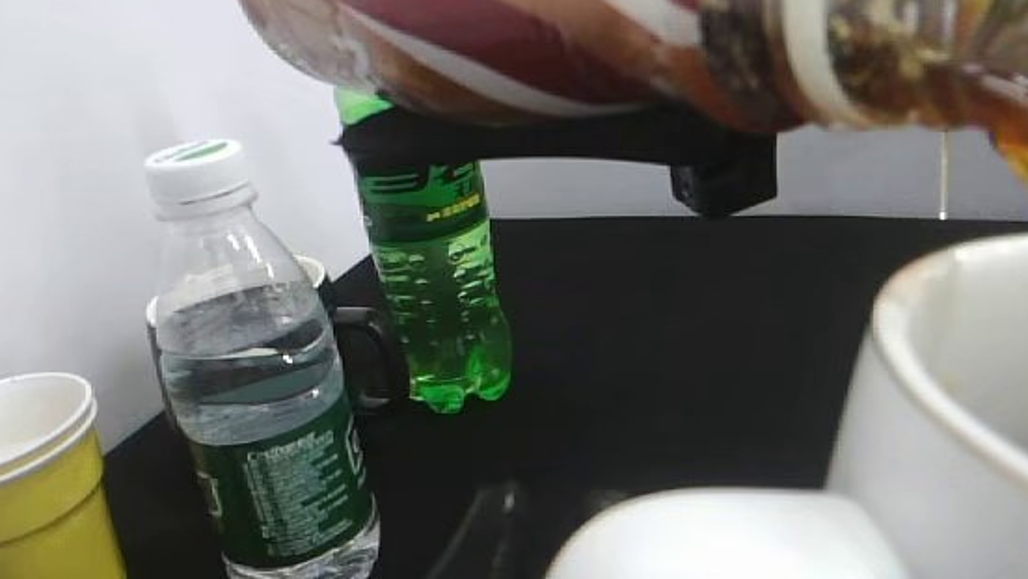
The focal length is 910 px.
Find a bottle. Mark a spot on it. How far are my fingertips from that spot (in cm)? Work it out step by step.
Where the fingertips would meet: at (548, 550), depth ~ 12.0 cm
Bottle: at (252, 360), depth ~ 31.2 cm
Ahead = object depth - fingertip depth = 31.2 - 12.0 = 19.2 cm
Right of the fingertips ~ -9.7 cm
Down from the fingertips ~ -1.4 cm
Total distance = sqrt(ahead**2 + right**2 + down**2) = sqrt(19.2**2 + (-9.7)**2 + (-1.4)**2) = 21.6 cm
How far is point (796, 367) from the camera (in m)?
0.47
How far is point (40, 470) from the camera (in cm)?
32.9
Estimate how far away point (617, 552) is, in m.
0.07
